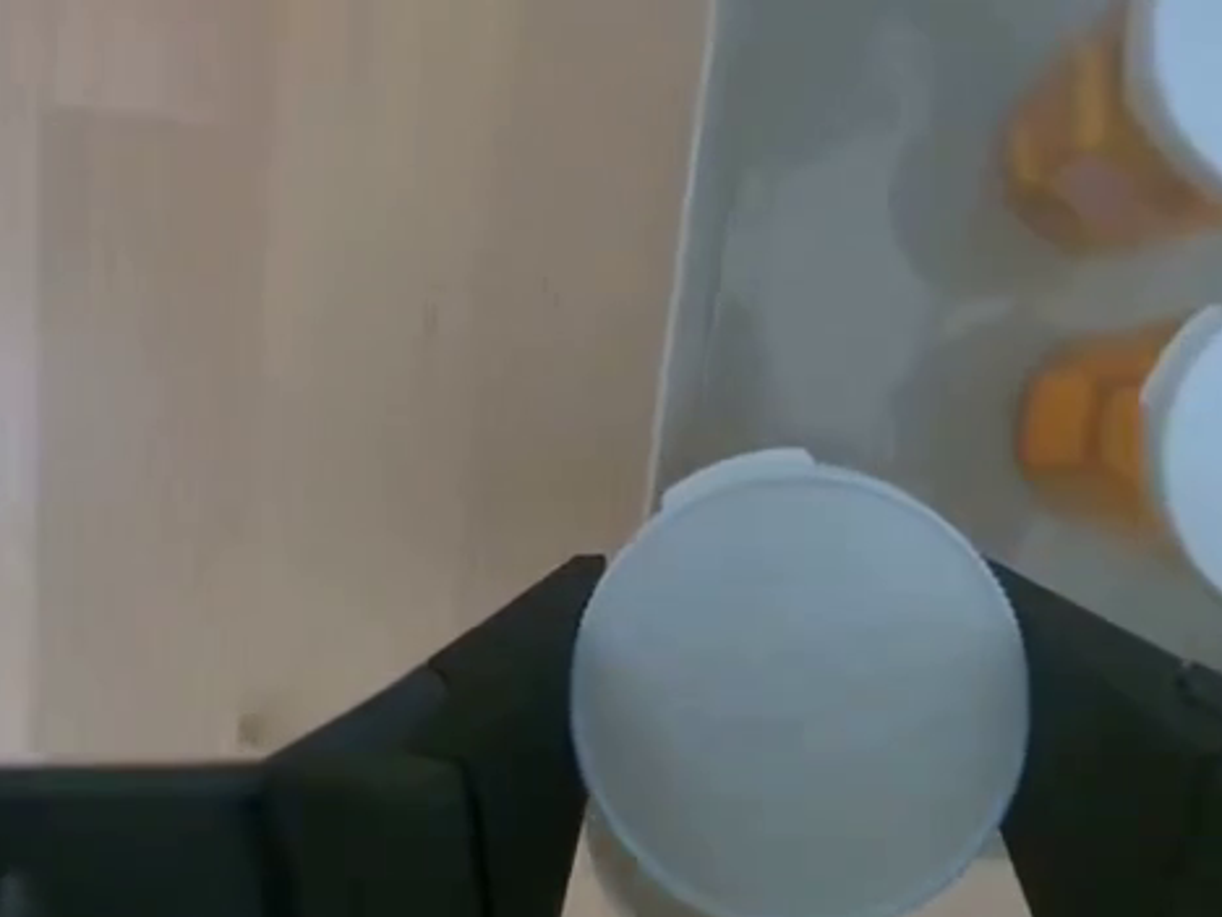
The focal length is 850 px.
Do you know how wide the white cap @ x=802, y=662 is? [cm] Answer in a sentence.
Width-wise, the white cap @ x=802, y=662 comes in at 4.5 centimetres.
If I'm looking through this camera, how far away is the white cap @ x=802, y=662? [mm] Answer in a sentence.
Seen from the camera, the white cap @ x=802, y=662 lies at a depth of 82 millimetres.
